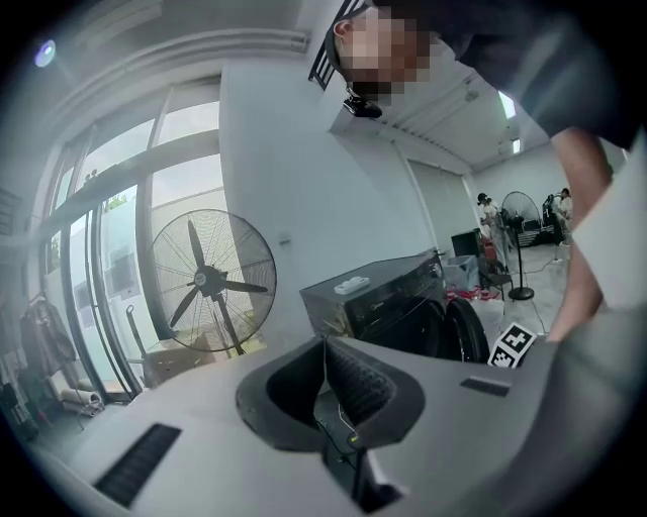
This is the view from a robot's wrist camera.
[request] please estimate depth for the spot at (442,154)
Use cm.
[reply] 247.6 cm
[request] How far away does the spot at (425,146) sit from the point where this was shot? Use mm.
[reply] 2171 mm
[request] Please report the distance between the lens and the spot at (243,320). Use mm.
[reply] 792 mm
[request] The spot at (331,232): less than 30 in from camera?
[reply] no
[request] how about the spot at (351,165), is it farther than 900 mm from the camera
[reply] yes
